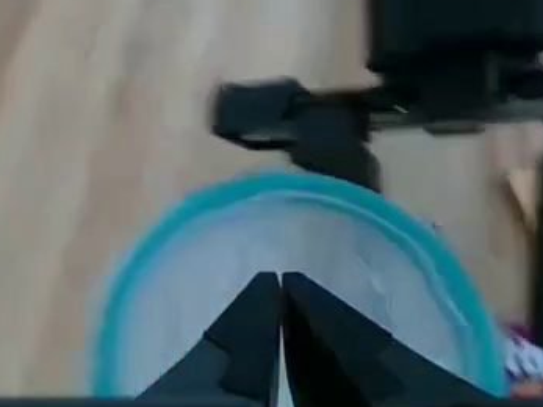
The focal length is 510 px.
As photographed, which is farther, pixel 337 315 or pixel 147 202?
pixel 147 202

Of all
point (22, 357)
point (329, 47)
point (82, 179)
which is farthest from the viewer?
point (329, 47)

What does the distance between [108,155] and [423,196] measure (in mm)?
159

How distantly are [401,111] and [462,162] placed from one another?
0.325 ft

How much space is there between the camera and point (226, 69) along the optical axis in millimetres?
279

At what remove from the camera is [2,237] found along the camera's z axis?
0.706 feet

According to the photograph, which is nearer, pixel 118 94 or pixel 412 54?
pixel 412 54

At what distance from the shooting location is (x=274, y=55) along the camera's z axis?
28.9 centimetres

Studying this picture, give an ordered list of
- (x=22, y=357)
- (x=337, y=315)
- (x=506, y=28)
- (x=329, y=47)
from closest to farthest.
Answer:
(x=337, y=315) < (x=506, y=28) < (x=22, y=357) < (x=329, y=47)

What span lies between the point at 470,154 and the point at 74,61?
0.218 meters

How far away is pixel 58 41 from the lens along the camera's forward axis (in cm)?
26.9

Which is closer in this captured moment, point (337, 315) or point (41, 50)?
point (337, 315)

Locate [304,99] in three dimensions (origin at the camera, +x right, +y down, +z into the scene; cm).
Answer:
(1.2, -3.9, 19.4)

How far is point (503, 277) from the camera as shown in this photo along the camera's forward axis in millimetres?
249

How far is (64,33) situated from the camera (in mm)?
271

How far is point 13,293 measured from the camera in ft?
0.673

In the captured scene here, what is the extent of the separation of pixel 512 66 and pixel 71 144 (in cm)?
19.1

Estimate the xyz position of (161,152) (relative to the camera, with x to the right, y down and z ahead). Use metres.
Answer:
(-0.055, -0.025, 0.249)

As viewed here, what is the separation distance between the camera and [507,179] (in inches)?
10.88

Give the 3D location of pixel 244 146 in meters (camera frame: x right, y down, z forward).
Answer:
(-0.011, -0.023, 0.204)

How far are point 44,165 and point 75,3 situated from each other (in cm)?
10.7

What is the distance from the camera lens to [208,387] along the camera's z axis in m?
0.059

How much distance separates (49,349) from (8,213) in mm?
66
